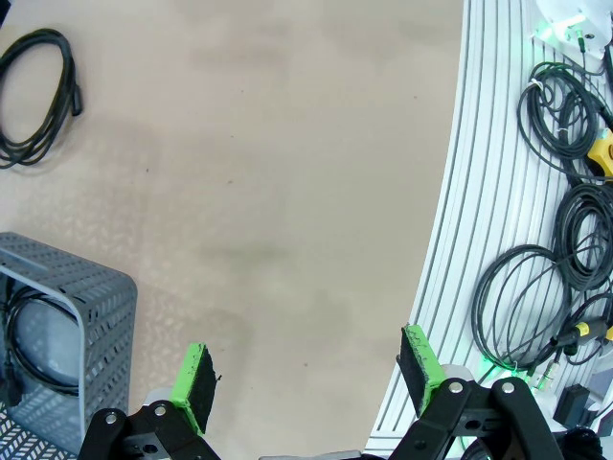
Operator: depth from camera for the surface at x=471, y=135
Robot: 19.0 in
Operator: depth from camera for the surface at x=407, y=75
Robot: 12.7 in
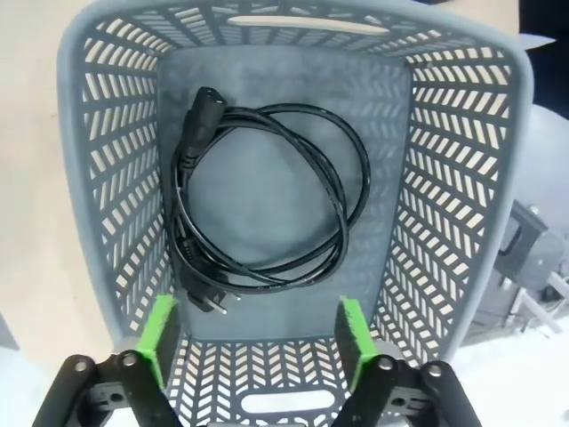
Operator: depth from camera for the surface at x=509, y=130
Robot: 5.5 in
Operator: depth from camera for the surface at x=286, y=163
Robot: 10.0 in
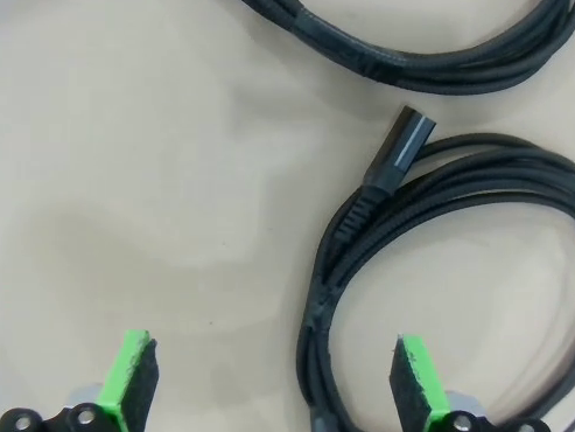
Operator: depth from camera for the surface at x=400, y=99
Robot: 6.0 in
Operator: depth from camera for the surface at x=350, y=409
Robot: 7.4 in
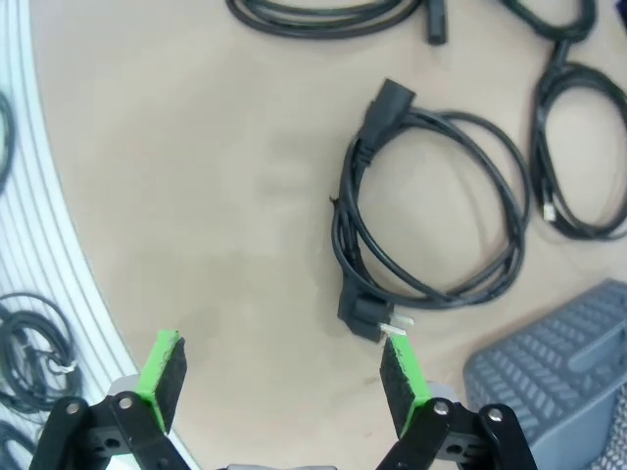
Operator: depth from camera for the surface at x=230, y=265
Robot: 10.3 in
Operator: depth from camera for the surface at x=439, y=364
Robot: 11.0 in
